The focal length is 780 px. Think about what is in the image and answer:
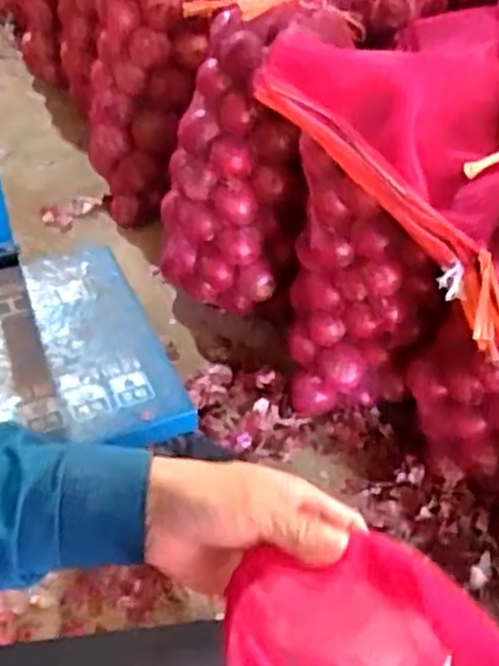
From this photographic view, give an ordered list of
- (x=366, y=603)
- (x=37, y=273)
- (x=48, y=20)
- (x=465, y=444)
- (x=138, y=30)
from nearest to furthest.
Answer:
(x=366, y=603)
(x=465, y=444)
(x=37, y=273)
(x=138, y=30)
(x=48, y=20)

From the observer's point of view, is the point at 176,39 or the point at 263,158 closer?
the point at 263,158

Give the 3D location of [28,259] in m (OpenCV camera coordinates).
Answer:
(-0.469, -0.157, 1.718)

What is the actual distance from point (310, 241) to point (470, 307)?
37.6cm

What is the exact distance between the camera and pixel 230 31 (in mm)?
1501

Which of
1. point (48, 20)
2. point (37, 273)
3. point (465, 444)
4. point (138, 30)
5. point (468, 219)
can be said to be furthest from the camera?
point (48, 20)

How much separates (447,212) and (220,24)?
0.734 metres

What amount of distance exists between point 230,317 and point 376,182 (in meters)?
0.650

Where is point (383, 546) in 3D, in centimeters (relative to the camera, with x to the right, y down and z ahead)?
(7.1, 11.2, 40.7)

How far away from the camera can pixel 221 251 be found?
1593 mm

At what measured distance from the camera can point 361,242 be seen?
1274 millimetres

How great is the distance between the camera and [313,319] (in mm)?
1444

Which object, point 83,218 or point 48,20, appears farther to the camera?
point 48,20

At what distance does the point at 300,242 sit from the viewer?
1386 millimetres

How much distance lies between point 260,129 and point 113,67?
723mm

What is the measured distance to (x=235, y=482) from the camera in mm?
421

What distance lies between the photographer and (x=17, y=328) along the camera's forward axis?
5.089 feet

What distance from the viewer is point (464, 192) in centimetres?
107.6

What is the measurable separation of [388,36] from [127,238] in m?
0.816

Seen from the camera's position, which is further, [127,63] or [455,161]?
[127,63]

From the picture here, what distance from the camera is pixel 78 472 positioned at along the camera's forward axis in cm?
42.8

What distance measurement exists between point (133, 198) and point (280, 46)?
0.909m

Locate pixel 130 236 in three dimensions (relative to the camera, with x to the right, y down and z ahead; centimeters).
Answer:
(-30.3, -24.6, 203.5)
